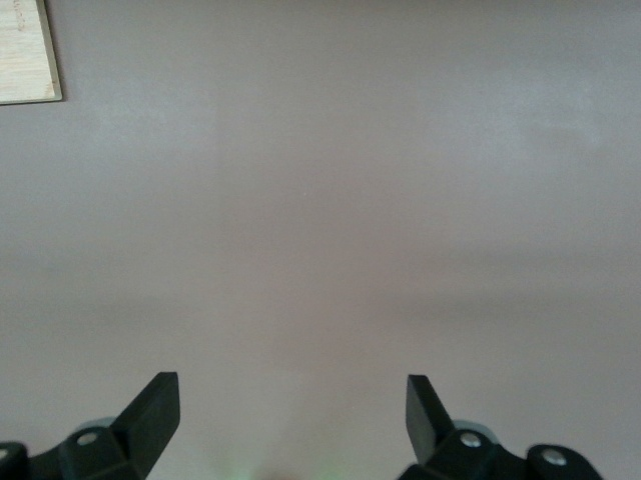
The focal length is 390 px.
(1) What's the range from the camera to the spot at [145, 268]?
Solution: 610 millimeters
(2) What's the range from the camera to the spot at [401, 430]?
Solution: 677 millimeters
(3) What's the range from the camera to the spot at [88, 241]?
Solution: 599 millimeters
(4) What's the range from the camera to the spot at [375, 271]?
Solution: 618 millimeters
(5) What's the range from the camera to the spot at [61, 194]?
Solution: 584 millimeters
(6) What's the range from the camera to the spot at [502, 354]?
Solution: 651 millimeters
